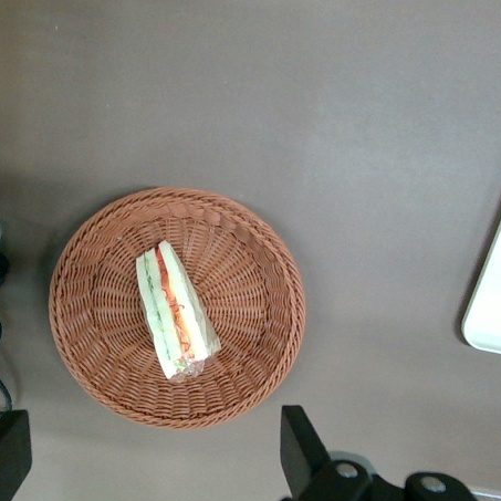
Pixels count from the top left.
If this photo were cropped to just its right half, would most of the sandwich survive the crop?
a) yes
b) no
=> b)
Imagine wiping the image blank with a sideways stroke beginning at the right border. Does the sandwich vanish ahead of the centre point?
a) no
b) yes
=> a)
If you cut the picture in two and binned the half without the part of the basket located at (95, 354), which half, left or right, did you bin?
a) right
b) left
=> a)
